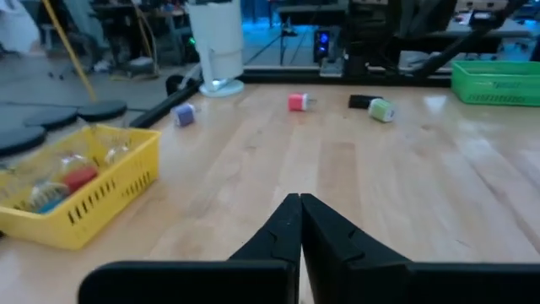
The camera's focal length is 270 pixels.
Operator: Please indicate whether the gripper jaws are to the right or left of the yellow tray at (64, 228) in the image.
[A] left [B] right
Robot: B
Operator: From the red charger block at (81, 176), is the gripper toward the left or right edge of the image?
[A] right [B] left
Robot: A
Operator: Does a forward translation of 9 inches leave the gripper's fingertips short of the point level with the yellow tray at (64, 228)?
[A] Yes [B] No
Robot: B
